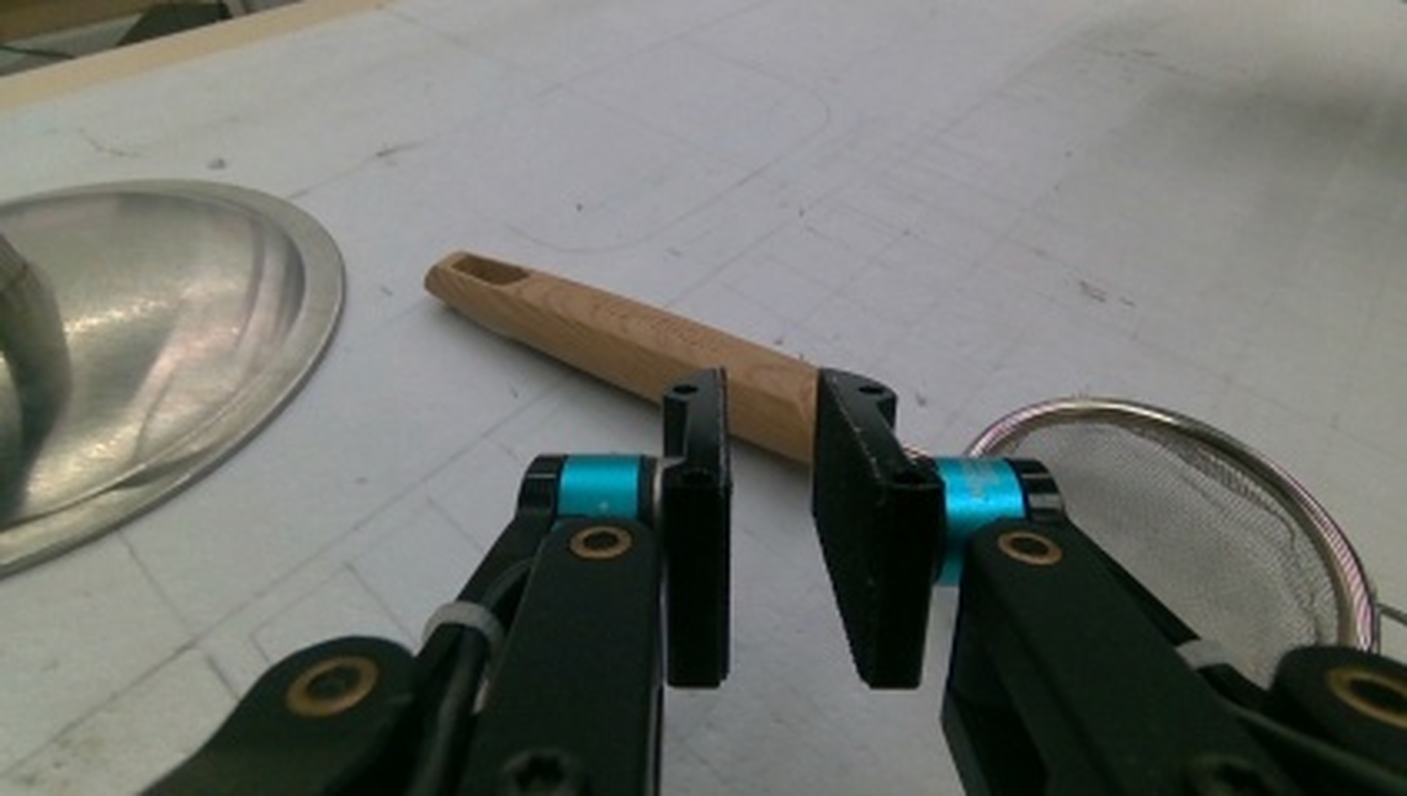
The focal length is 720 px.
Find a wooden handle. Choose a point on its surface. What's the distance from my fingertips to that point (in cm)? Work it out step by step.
Where the fingertips would meet: at (765, 446), depth ≈ 11.4 cm
Wooden handle: at (618, 339), depth ≈ 16.3 cm
Ahead = object depth − fingertip depth = 16.3 − 11.4 = 4.9 cm
Right of the fingertips ≈ -2.9 cm
Down from the fingertips ≈ -2.1 cm
Distance = √(ahead² + right² + down²) = √(4.9² + (-2.9)² + (-2.1)²) = 6.1 cm
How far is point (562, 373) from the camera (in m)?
0.179
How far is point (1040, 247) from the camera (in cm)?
22.4
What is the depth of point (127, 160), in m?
0.241
